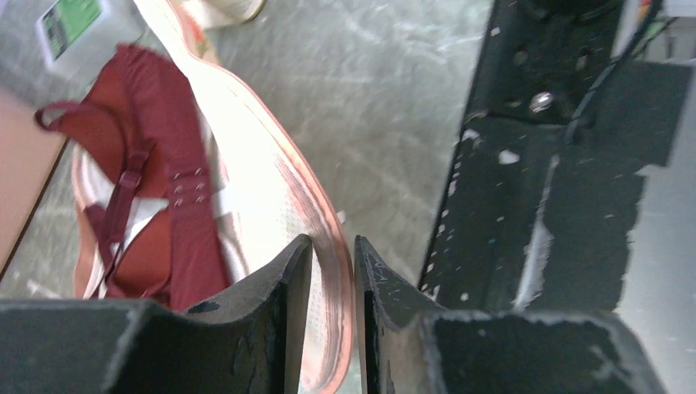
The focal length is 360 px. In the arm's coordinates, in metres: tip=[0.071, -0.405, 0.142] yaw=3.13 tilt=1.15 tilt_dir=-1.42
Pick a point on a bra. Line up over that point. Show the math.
Bra: pixel (176, 213)
Spot straight below the gripper: (332, 240)
Error right in the image ≈ -0.175 m
Error up in the image ≈ 0.038 m
Image right, in the arm's axes = (cos(yaw), sin(yaw)) = (cos(3.13), sin(3.13)) = (-1.000, 0.012)
Image up, in the arm's axes = (-sin(yaw), cos(yaw)) = (-0.012, -1.000)
Move = error right · image right + error up · image up = -0.175 · (-1.000, 0.012) + 0.038 · (-0.012, -1.000) = (0.175, -0.040) m
New position = tip + move = (0.071, -0.405) + (0.175, -0.040) = (0.246, -0.445) m
Length of the move = √(0.175² + (-0.040)²) = 0.180 m
Lined up before moving (within 0.02 m)? 0.180 ≥ 0.02, so no
